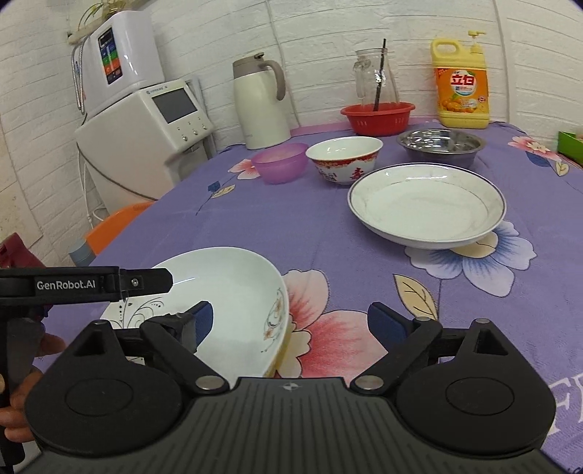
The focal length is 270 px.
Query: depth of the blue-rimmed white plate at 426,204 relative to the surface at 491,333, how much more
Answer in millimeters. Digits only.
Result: 218
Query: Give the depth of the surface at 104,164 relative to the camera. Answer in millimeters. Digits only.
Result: 737
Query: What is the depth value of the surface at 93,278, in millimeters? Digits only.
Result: 115
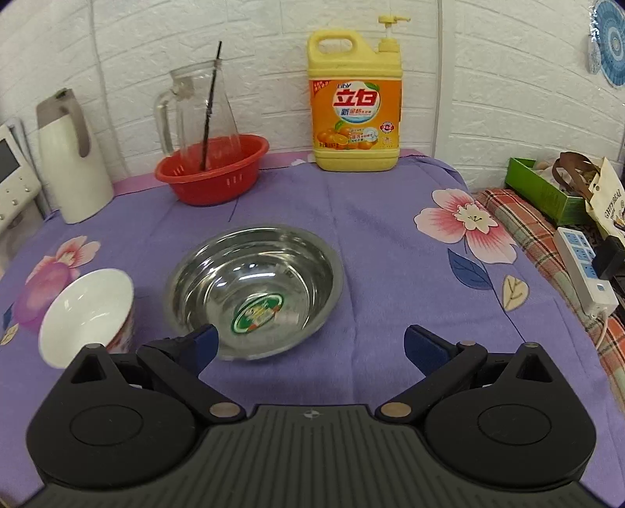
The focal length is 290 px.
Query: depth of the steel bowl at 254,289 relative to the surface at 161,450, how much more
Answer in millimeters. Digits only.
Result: 214
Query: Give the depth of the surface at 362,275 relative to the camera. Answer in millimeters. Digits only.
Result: 281
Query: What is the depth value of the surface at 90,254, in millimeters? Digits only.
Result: 342
